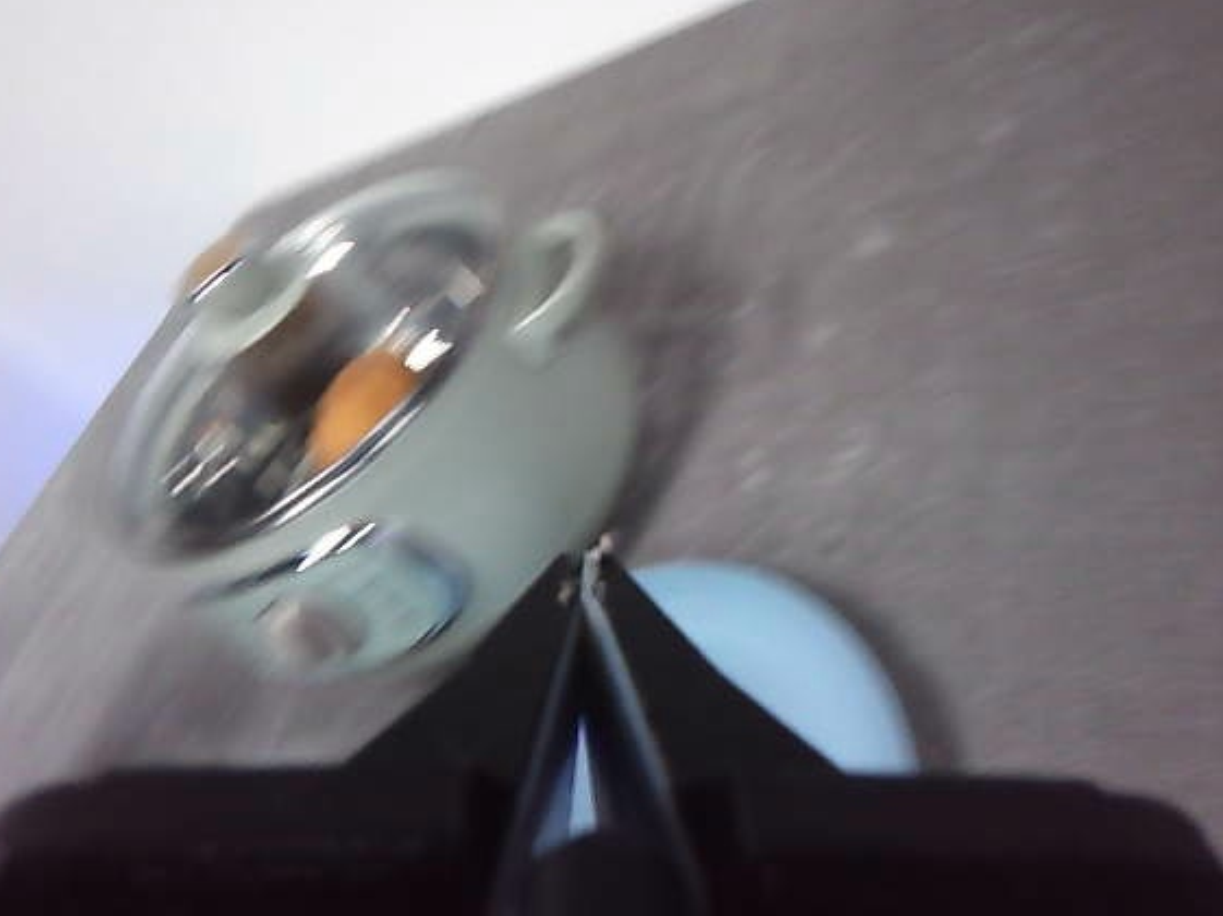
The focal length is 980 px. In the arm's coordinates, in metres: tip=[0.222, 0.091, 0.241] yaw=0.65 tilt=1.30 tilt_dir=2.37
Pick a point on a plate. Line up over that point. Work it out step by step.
Plate: pixel (785, 664)
Going straight down, the gripper lands: below the picture
Gap right in the picture ~ -0.032 m
Gap up in the picture ~ 0.135 m
Picture right, in the arm's axes = (cos(yaw), sin(yaw)) = (cos(0.65), sin(0.65)) = (0.796, 0.605)
Picture up, in the arm's axes = (-sin(yaw), cos(yaw)) = (-0.605, 0.796)
Move = gap right * picture right + gap up * picture up = -0.032 * (0.796, 0.605) + 0.135 * (-0.605, 0.796) = (-0.107, 0.088) m
Target = tip + move = (0.222, 0.091) + (-0.107, 0.088) = (0.115, 0.179) m
Length of the move = sqrt((-0.107)**2 + 0.088**2) = 0.139 m
Lined up before the move (within 0.02 m)? 0.139 >= 0.02, so no
